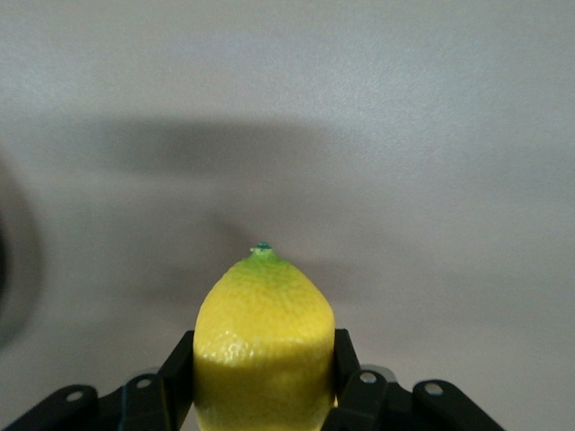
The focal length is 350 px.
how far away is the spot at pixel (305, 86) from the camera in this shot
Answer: The spot at pixel (305, 86) sits about 7.8 inches away.
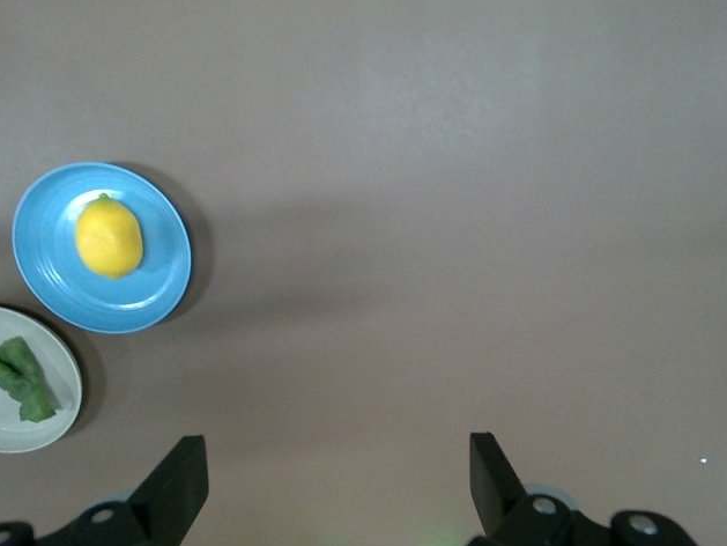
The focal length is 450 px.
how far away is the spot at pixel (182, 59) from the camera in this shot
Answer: The spot at pixel (182, 59) sits about 18.9 inches away.
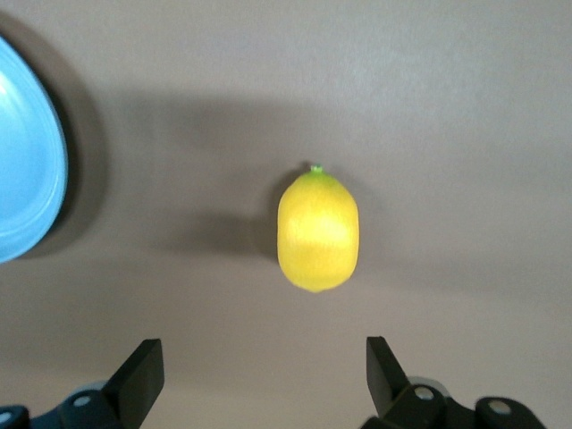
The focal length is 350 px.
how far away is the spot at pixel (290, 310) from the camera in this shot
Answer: The spot at pixel (290, 310) sits about 12.0 inches away.
